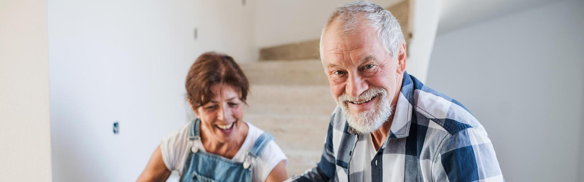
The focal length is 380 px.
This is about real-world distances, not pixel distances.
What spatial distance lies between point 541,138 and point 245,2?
2.78m

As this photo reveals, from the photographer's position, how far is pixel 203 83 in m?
1.35

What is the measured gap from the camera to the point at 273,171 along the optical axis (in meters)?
1.41

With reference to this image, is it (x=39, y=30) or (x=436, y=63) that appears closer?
(x=39, y=30)

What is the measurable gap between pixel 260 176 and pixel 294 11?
2.89m

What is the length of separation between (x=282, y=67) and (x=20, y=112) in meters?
1.79

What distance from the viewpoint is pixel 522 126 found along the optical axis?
4.15 feet

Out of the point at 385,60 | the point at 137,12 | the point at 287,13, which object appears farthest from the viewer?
the point at 287,13

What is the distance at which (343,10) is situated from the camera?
41.1 inches

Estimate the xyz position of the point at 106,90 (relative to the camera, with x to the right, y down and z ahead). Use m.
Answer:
(-0.75, 0.00, 1.53)

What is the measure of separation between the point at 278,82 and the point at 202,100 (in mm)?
1567

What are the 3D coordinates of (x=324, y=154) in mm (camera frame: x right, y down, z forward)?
(123, 238, 1423)

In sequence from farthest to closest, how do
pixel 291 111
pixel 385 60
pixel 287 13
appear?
pixel 287 13 > pixel 291 111 > pixel 385 60

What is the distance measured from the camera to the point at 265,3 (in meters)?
4.12

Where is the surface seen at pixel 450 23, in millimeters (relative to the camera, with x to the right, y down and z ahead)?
(669, -285, 1603)

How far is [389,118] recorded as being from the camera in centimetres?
116

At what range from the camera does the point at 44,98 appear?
138cm

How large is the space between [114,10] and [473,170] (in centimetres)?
140

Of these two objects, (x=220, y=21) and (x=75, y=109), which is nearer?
(x=75, y=109)

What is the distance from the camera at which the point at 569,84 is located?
1.12 meters

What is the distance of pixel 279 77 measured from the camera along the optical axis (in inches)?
115

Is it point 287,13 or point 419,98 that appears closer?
point 419,98

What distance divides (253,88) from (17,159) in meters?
1.20
